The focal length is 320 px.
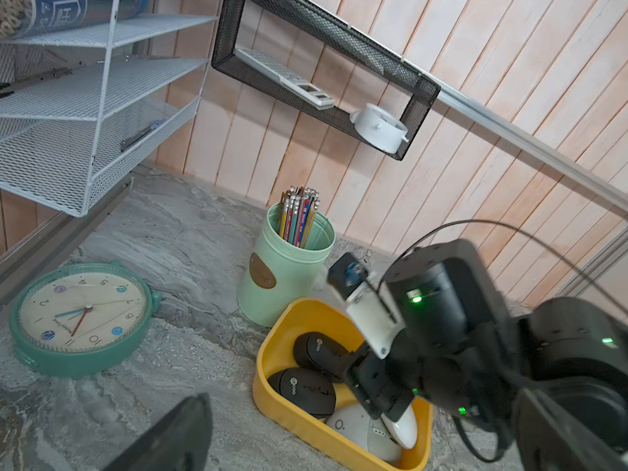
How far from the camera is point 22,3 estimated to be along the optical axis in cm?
25.7

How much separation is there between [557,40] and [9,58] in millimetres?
778

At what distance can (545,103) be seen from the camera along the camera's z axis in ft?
1.881

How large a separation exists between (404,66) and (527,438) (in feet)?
1.593

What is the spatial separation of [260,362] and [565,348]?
31.2 centimetres

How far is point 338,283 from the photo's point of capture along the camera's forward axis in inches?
11.48

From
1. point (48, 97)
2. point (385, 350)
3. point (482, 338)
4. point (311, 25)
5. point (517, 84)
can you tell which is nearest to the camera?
point (482, 338)

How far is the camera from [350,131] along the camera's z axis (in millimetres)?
522

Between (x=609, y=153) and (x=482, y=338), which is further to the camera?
(x=609, y=153)

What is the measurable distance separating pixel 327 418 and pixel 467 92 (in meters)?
0.576

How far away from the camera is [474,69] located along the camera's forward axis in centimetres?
55.7

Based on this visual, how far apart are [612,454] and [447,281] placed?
129mm

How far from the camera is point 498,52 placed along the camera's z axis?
1.767 feet

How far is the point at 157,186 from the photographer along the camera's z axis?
65.6 centimetres

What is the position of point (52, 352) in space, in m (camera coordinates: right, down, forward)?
(-0.254, 0.107, 0.368)

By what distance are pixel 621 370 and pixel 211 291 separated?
0.491 metres

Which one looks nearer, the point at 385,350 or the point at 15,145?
the point at 385,350

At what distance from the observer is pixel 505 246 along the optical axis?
2.501ft

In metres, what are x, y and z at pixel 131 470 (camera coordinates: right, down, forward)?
(-0.036, 0.045, 0.074)

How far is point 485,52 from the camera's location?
0.541 m

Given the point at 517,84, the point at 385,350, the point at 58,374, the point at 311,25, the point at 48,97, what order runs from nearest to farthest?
1. the point at 385,350
2. the point at 48,97
3. the point at 58,374
4. the point at 311,25
5. the point at 517,84

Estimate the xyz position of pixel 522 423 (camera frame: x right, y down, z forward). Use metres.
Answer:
(0.061, 0.051, 0.087)

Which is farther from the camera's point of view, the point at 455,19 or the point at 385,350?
the point at 455,19
